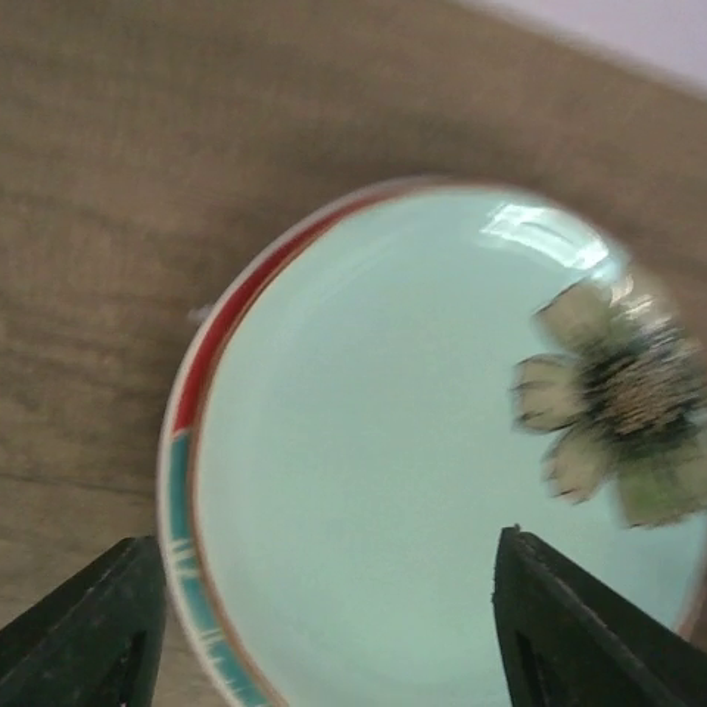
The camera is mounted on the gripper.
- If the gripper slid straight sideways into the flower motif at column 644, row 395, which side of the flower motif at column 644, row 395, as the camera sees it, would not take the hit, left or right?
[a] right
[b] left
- a
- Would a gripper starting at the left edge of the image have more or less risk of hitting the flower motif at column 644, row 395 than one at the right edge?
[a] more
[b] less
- b
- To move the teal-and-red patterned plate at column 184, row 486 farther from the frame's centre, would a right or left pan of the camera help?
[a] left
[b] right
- b
